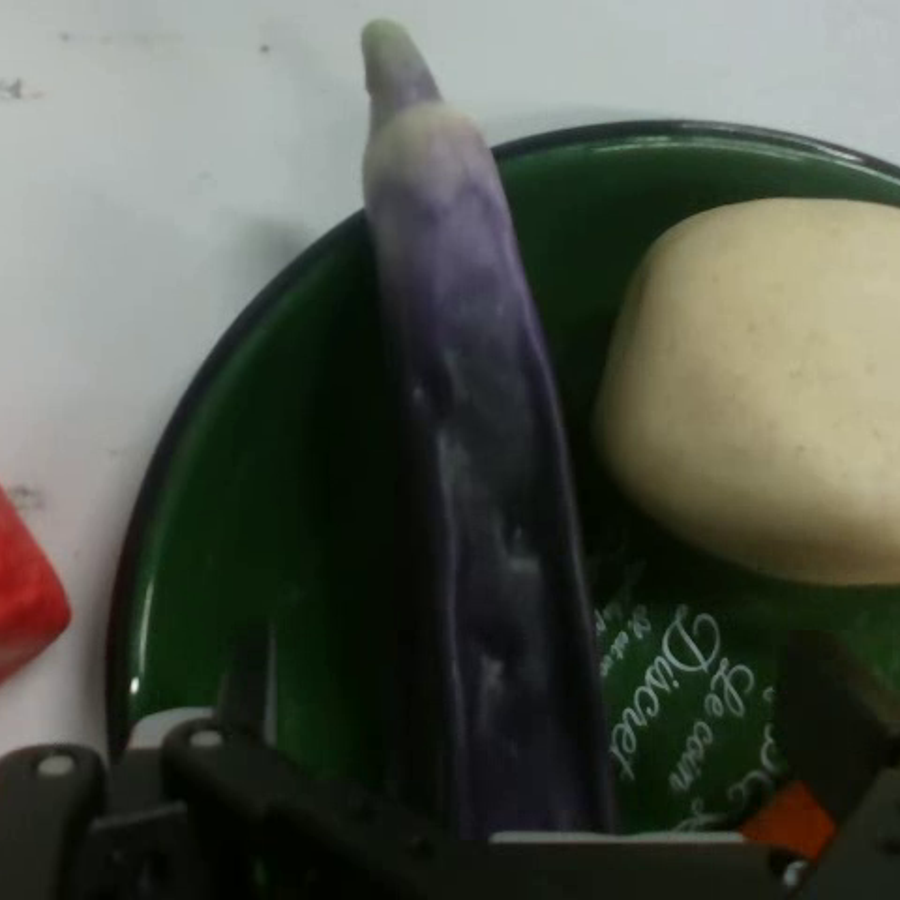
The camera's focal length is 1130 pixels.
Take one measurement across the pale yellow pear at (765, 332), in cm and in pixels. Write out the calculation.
True size ≈ 7.1 cm
Opposite edges: (765, 199), (765, 576)
Size in pixels = 576 - 199 = 377 px
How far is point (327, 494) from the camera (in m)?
0.233
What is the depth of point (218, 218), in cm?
27.0
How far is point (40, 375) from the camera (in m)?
0.259
